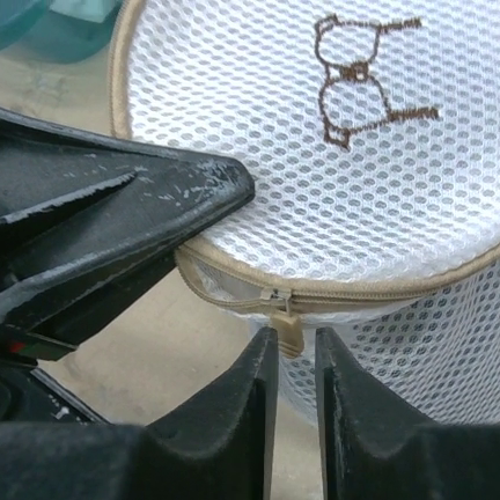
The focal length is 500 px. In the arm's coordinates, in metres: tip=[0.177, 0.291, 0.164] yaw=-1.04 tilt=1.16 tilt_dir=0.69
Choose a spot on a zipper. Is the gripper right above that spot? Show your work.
Zipper: at (380, 295)
Where the gripper would land: (305, 341)
Offset right in the picture ≈ 0.024 m
Offset up in the picture ≈ 0.013 m
Picture right, in the arm's axes = (cos(yaw), sin(yaw)) = (cos(-1.04), sin(-1.04)) = (0.506, -0.862)
Picture up, in the arm's axes = (-sin(yaw), cos(yaw)) = (0.862, 0.506)
Move = offset right · picture right + offset up · picture up = 0.024 · (0.506, -0.862) + 0.013 · (0.862, 0.506) = (0.023, -0.014) m
Target = tip + move = (0.177, 0.291) + (0.023, -0.014) = (0.200, 0.277) m
Length of the move = √(0.023² + (-0.014)²) = 0.027 m
Lined up (within 0.02 m)? 0.027 ≥ 0.02, so no
